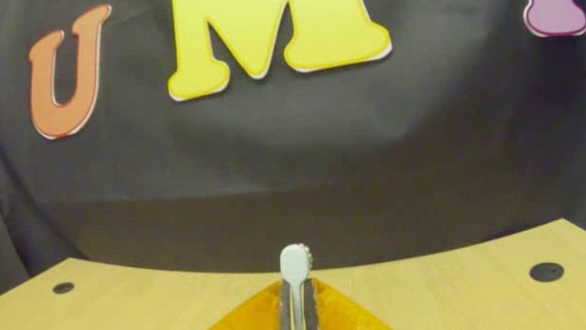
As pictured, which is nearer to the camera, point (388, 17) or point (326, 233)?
point (388, 17)

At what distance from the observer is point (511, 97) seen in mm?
335

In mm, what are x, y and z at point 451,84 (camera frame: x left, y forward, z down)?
(-208, 348, -117)

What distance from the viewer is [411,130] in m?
0.376

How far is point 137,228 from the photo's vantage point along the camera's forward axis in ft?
1.644

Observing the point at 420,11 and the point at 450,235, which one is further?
the point at 450,235

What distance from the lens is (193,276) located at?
50.8 centimetres

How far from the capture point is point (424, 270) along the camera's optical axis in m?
0.415

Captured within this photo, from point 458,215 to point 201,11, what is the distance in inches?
21.10

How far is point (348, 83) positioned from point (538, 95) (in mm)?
291

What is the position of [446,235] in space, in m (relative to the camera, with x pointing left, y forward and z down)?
(-0.241, 0.427, 0.130)

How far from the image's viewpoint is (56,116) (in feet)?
1.599

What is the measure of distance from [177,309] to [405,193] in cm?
40.2

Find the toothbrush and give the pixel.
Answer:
(294,262)

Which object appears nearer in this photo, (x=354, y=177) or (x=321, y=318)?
(x=321, y=318)

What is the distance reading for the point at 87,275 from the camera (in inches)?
20.38

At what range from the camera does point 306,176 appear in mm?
420

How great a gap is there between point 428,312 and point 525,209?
25.8 centimetres
